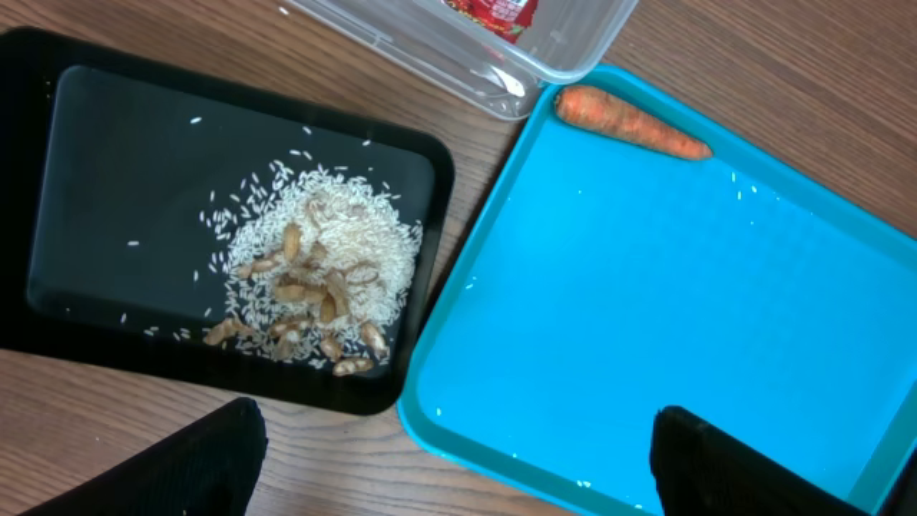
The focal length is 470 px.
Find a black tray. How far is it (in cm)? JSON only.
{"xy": [103, 102], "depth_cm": 29.6}
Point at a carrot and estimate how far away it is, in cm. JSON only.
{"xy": [591, 109], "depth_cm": 30.4}
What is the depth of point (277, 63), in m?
0.307
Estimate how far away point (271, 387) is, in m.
0.319
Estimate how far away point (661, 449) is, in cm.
9.2
